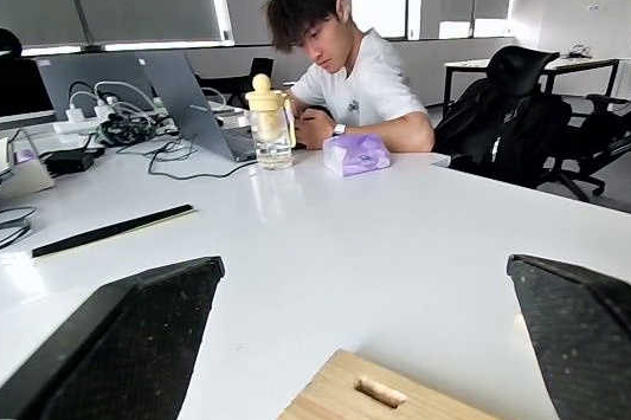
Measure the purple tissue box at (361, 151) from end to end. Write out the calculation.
Actual size ≈ 13.1 cm
Edge pixels: (325, 159), (385, 147)
Apparent size = √((385 - 325)² + (159 - 147)²) = 61 px
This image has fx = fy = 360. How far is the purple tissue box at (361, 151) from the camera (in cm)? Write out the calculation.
Distance from the camera = focal length × actual size / apparent size = 360 × 13.1 / 61 = 77.3 cm
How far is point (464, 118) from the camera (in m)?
1.175
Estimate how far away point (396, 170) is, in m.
0.773
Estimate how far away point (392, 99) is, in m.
0.901
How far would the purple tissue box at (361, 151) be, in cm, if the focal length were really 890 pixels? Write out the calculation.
Distance from the camera = focal length × actual size / apparent size = 890 × 13.1 / 61 = 191.1 cm
